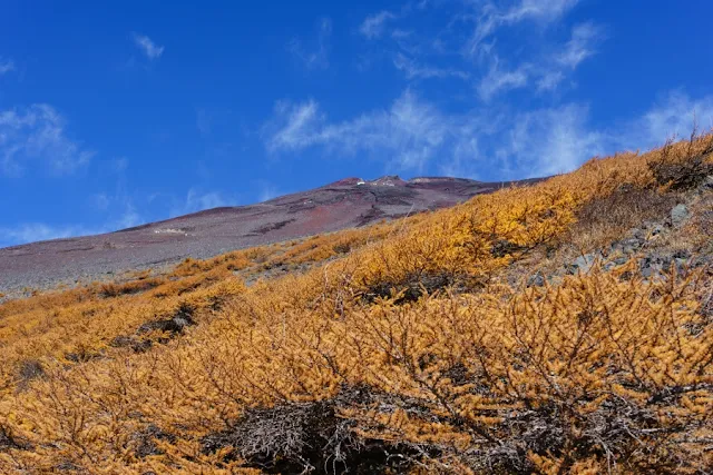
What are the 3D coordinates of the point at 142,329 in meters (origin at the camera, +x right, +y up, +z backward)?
(-4.07, -1.75, -8.77)

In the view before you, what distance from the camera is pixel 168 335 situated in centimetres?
845

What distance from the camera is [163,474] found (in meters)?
2.75

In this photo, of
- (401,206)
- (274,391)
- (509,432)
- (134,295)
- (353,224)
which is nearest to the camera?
(509,432)

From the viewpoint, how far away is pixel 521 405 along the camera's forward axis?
2207mm

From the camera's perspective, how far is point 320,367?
290cm

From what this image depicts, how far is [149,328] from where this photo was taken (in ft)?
28.8

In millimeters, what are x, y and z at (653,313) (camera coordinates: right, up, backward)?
(1480, -378, -2303)

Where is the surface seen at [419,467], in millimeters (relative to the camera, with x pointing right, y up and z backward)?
(380, -1391, -2787)

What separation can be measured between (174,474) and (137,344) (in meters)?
6.11

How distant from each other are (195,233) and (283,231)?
273 inches

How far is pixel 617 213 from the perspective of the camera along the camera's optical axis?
671 cm

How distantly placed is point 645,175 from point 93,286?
17.5 m

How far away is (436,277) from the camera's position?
19.5 feet

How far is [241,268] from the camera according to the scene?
15.2 m

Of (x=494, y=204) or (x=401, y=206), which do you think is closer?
(x=494, y=204)

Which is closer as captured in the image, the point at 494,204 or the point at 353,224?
the point at 494,204

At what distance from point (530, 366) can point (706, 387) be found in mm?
757

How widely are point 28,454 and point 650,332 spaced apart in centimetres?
396

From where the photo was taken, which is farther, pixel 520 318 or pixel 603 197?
pixel 603 197

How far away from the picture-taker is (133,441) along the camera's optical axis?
3361 mm

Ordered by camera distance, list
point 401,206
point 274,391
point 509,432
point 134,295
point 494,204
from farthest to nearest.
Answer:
point 401,206 > point 134,295 > point 494,204 > point 274,391 > point 509,432

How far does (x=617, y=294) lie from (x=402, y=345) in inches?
49.5
